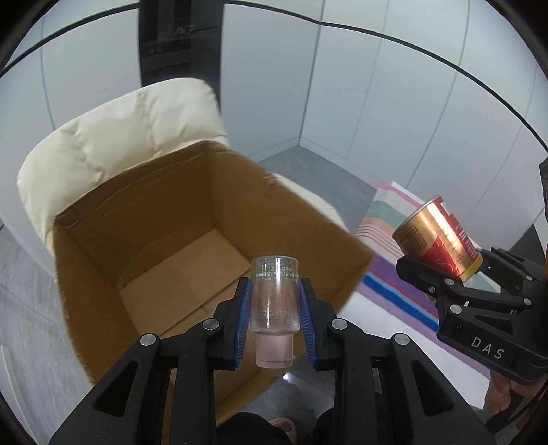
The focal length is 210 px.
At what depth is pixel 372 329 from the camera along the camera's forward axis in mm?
310

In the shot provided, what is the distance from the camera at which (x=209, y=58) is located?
0.653 metres

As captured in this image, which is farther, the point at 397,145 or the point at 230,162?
the point at 397,145

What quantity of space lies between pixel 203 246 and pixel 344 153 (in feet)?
4.281

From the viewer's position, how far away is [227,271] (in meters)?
0.399

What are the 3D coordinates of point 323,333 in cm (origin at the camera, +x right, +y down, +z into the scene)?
(2.0, 3.9, 7.3)

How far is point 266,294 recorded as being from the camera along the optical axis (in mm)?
106

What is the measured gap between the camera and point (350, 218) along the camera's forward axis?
114.6 cm

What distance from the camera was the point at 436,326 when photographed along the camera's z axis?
1.006 feet

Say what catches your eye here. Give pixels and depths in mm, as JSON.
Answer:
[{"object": "bottle", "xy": [274, 294], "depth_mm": 105}, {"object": "box", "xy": [103, 246], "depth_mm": 263}]

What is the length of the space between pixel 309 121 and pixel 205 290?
1473mm

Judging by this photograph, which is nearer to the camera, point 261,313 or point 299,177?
point 261,313

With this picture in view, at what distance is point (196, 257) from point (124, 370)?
0.378m

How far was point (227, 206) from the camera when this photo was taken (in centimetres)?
37.0

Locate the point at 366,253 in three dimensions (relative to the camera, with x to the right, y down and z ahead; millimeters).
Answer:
(97, 22, 201)

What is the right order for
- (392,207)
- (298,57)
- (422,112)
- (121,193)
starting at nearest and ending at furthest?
(121,193)
(392,207)
(422,112)
(298,57)

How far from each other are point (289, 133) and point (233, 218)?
1294 mm

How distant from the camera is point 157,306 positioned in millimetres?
330
